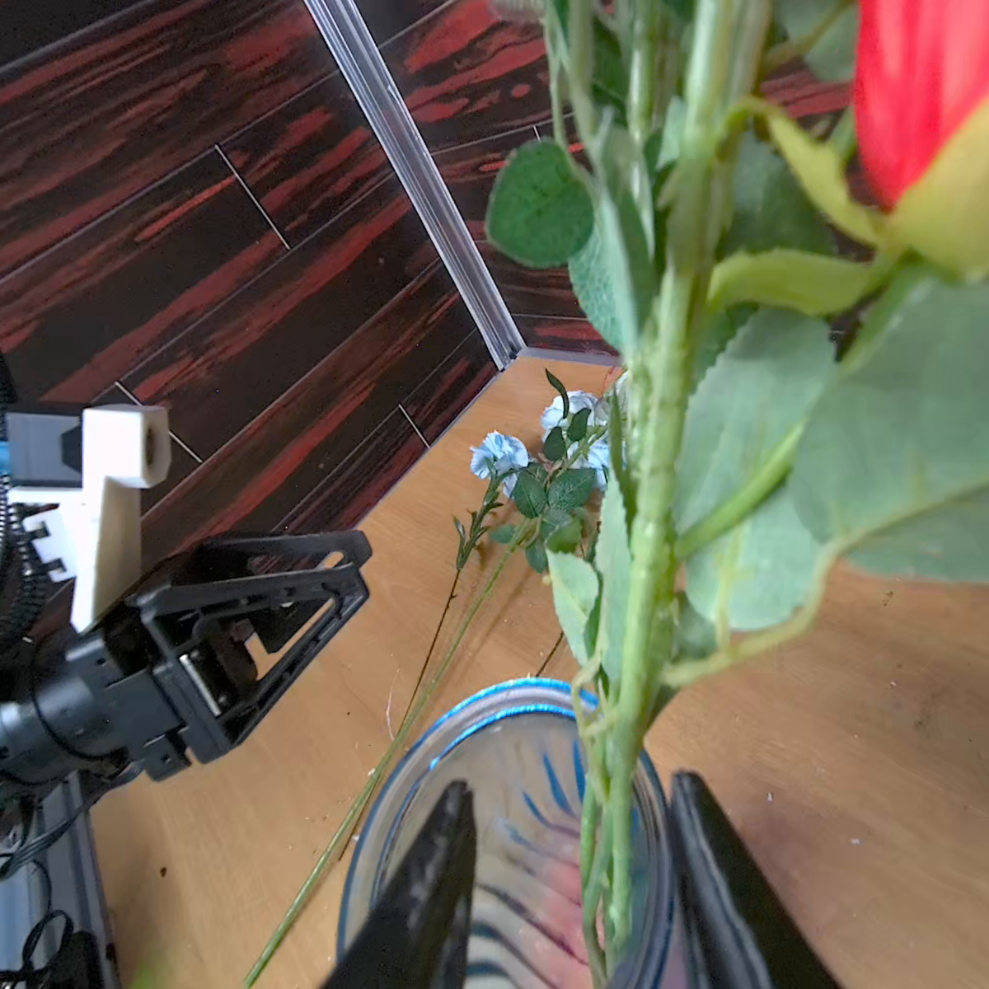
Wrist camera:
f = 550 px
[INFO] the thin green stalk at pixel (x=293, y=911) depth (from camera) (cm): 40.6
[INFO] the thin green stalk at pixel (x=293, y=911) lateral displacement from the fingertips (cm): 19.7 to the left
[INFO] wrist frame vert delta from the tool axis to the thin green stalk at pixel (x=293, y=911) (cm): 35.2 down
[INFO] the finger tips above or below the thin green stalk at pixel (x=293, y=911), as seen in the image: above
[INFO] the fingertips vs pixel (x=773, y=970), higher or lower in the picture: higher
